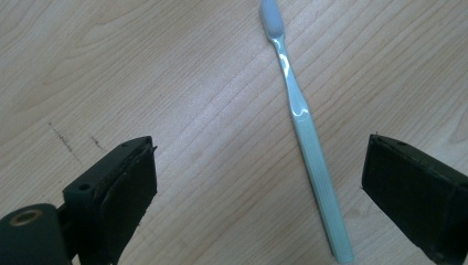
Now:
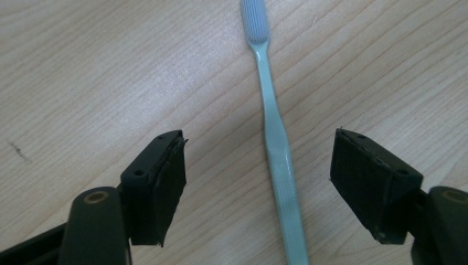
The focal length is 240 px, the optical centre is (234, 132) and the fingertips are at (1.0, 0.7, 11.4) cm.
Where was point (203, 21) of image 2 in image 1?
[233, 27]
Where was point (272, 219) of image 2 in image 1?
[304, 182]
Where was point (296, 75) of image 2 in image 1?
[309, 57]
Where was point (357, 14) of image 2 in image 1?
[351, 6]
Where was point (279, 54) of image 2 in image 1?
[294, 44]
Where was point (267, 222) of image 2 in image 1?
[301, 186]
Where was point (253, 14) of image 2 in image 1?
[270, 16]
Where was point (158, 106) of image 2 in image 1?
[202, 95]
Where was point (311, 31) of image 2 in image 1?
[317, 24]
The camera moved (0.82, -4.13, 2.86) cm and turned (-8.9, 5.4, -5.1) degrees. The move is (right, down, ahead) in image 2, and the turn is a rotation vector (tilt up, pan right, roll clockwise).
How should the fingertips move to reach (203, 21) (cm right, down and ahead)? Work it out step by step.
Match in image 1: (233, 27)
Lens distortion: small
Without the rotation = (233, 27) rotated by (8.9, -5.4, 5.1) degrees = (221, -22)
Disparity in y = -22 − 21 = -43 px
Pixels from centre = -22 − 132 = -154 px
Depth = (focal length × move down − pixels from centre × move ahead) ÷ disparity = (240 × (-4.13) − (-154) × 2.86) ÷ (-43) = (-991.2 − (-440.44)) ÷ (-43) = -550.76 ÷ (-43) = 12.8 cm
Right of the camera = (x − centre x) × depth ÷ focal length = (203 − 234) × 12.8 ÷ 240 = -1.7 cm
Down from the camera = (y − centre y) × depth ÷ focal length = (21 − 132) × 12.8 ÷ 240 = -5.9 cm
Offset = (right, down, depth) − fingertips = (-1.7, -5.9, 12.8) − (1.0, 0.7, 11.4) = (-2.7, -6.6, 1.4) cm
If I closed now, would that point be between the fingertips? no
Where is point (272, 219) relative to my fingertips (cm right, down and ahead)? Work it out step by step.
Match in image 1: (304, 182)
Lens distortion: small
Without the rotation = (304, 182) rotated by (8.9, -5.4, 5.1) degrees = (276, 148)
Disparity in y = 148 − 219 = -71 px
Pixels from centre = 148 − 132 = 16 px
Depth = (focal length × move down − pixels from centre × move ahead) ÷ disparity = (240 × (-4.13) − 16 × 2.86) ÷ (-71) = (-991.2 − 45.76) ÷ (-71) = -1036.96 ÷ (-71) = 14.6 cm
Right of the camera = (x − centre x) × depth ÷ focal length = (272 − 234) × 14.6 ÷ 240 = 2.3 cm
Down from the camera = (y − centre y) × depth ÷ focal length = (219 − 132) × 14.6 ÷ 240 = 5.3 cm
Offset = (right, down, depth) − fingertips = (2.3, 5.3, 14.6) − (1.0, 0.7, 11.4) = (1.3, 4.6, 3.2) cm
If I closed now, would that point be between the fingertips? no
